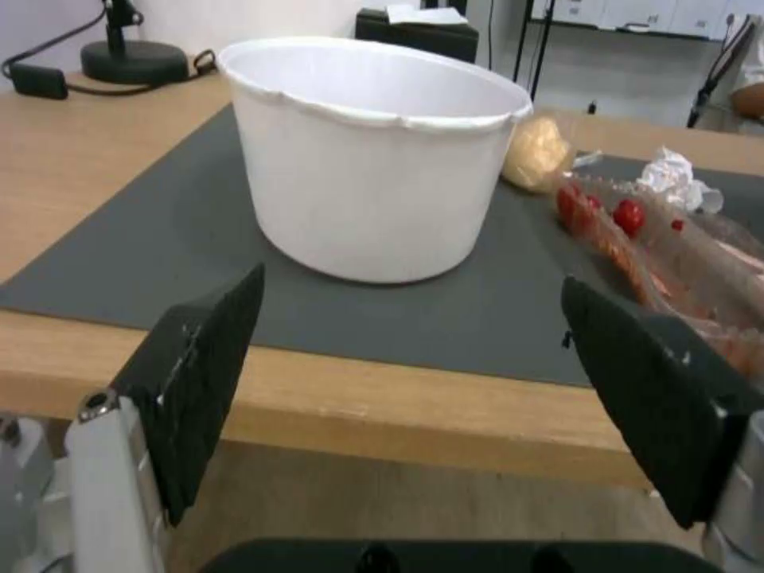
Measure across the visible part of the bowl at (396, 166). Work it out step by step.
True span ≈ 17.5 cm
Edge pixels: (240, 142), (495, 182)
Span in the image = √((495 − 240)² + (182 − 142)²) = 258 px
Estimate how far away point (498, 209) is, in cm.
37.8
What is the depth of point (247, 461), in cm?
107.4
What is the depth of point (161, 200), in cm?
31.5
